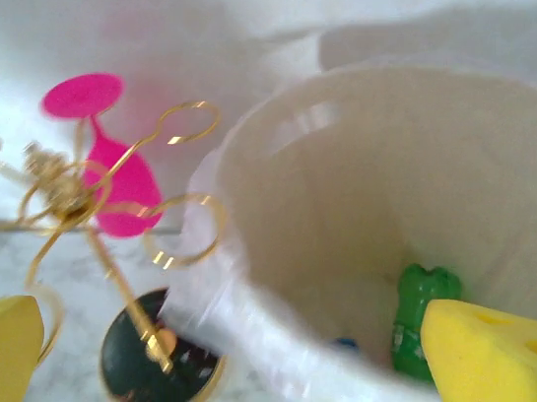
<question>How far does the green bottle at column 412, row 308 sit from the gripper fingertips?</question>
<answer>37 cm.</answer>
<question>Are my fingertips within 50 cm of the bin at column 339, row 185?</question>
<answer>Yes.</answer>
